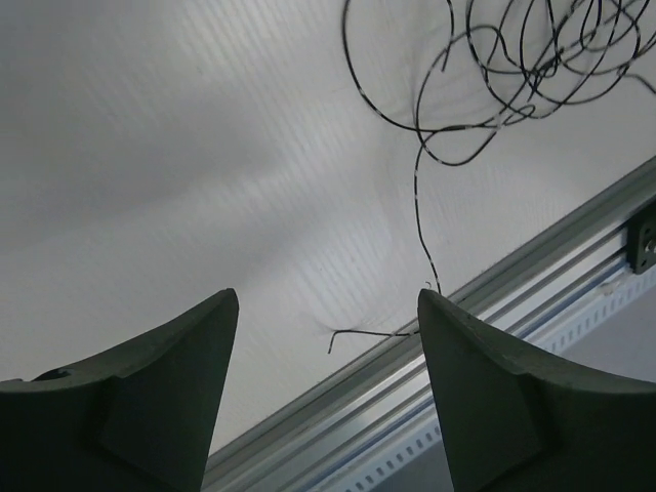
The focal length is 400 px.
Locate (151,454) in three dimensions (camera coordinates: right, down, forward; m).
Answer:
(-0.034, 0.041, 0.084)

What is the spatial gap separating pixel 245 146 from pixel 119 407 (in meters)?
0.144

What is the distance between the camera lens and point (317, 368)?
0.282m

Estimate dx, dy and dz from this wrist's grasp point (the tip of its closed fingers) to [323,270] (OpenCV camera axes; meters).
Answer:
(0.006, -0.007, 0.094)

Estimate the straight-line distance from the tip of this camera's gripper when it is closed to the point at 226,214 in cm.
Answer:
8.0

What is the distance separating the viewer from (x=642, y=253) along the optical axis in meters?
0.352

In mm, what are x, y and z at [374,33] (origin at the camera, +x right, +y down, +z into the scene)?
(28, -104, 190)

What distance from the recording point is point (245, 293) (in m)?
0.231

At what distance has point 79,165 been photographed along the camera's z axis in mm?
172

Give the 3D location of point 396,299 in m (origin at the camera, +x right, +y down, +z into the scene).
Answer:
(0.055, 0.032, 0.278)

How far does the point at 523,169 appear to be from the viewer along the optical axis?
0.869 feet

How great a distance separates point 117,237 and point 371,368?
20.0 centimetres

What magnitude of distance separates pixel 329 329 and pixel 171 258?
0.113 meters

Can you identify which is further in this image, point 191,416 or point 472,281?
point 472,281

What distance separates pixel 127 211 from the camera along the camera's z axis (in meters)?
0.188

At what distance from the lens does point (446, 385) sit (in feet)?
0.384

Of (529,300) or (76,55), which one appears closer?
(76,55)

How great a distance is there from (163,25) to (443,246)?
0.201 meters

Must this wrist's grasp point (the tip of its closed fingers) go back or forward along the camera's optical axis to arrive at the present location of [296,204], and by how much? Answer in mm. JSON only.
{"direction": "forward", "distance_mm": 67}

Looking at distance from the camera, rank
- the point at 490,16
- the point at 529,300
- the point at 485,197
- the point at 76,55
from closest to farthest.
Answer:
the point at 76,55 → the point at 490,16 → the point at 485,197 → the point at 529,300

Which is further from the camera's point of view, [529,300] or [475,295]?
[529,300]

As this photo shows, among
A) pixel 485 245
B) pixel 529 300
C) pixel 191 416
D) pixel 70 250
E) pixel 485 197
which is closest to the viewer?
pixel 191 416

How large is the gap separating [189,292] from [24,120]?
0.104m

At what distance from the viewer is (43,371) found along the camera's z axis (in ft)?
0.688

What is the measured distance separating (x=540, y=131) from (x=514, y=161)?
0.025 m

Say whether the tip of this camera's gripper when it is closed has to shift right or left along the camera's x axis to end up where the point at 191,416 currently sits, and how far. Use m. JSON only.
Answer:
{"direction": "left", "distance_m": 0.031}

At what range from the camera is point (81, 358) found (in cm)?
21.4
